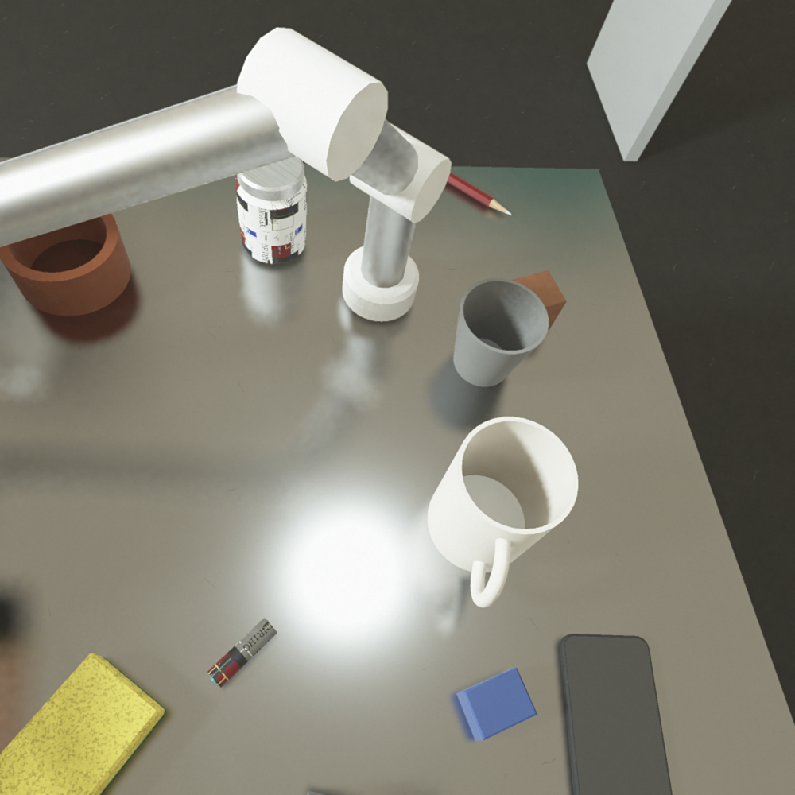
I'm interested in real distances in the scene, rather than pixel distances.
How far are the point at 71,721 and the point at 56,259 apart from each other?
38.7cm

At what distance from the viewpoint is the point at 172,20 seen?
5.683 feet

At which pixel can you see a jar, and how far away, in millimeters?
(273,210), 545 millimeters

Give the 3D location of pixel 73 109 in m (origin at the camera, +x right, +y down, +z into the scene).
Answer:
(-0.767, -0.682, 1.536)

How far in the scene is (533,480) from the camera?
1.624 feet

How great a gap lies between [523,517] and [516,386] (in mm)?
123

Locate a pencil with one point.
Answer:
(475, 193)

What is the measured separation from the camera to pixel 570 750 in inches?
17.76

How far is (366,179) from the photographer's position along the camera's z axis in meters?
0.41

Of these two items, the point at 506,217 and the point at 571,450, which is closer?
the point at 571,450

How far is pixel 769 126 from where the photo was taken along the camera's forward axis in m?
1.87

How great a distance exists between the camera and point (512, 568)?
0.51 metres

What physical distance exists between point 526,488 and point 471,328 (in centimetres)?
15.8

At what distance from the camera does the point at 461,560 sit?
48.9 cm

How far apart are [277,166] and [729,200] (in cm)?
154.7

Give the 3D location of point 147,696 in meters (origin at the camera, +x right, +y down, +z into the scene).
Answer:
(-0.161, 0.193, 0.418)

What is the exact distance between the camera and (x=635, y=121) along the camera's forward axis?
164.9 centimetres

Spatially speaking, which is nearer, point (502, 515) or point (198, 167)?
point (198, 167)

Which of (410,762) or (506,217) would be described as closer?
(410,762)
